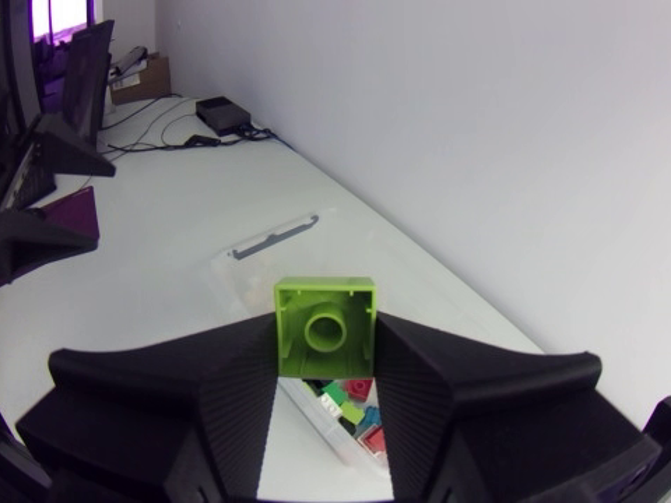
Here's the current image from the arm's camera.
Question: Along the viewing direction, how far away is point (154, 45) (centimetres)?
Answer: Its depth is about 180.9 cm.

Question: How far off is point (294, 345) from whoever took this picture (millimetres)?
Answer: It's 108 mm away.

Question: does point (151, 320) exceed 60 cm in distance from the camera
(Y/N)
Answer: N.

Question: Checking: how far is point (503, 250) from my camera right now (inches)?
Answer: 19.9 in from the camera.

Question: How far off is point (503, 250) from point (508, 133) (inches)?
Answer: About 8.0 in, straight-line.

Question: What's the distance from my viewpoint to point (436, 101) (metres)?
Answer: 0.490 m or so.

